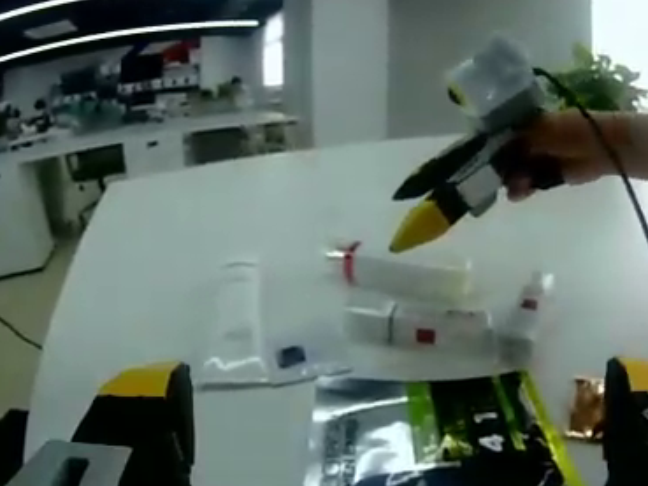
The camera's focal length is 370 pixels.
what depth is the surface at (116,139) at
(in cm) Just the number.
211.4
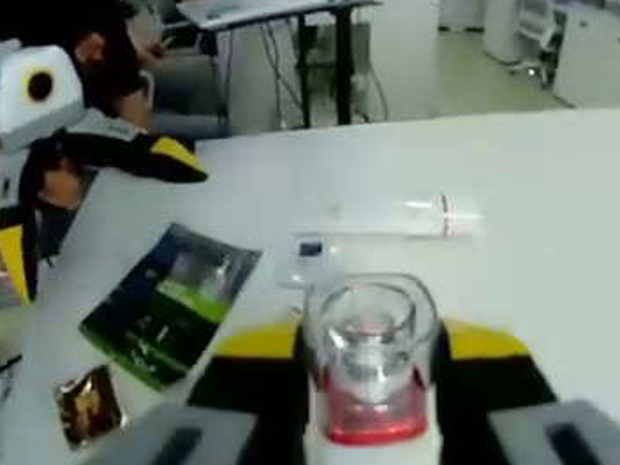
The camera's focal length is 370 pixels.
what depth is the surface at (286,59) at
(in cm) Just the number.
171.6
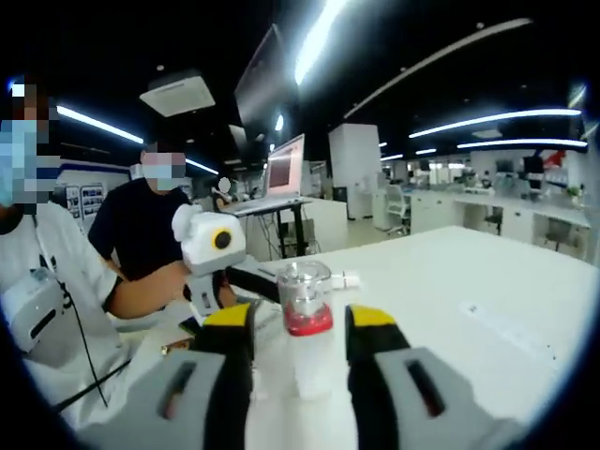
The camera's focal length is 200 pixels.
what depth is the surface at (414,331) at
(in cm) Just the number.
23.9
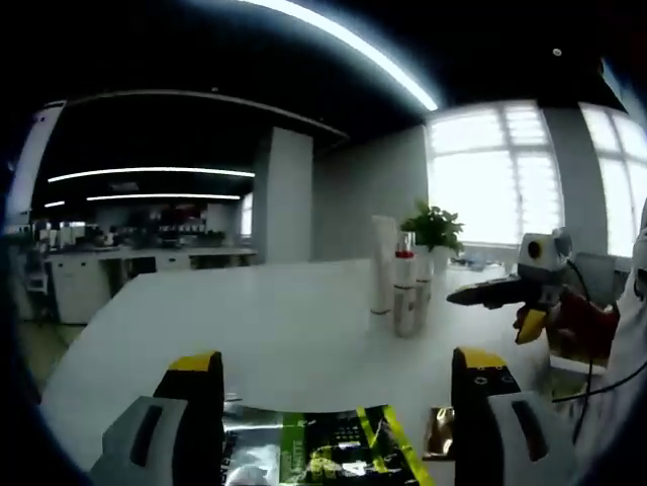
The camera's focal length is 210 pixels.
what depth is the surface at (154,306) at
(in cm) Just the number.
32.2
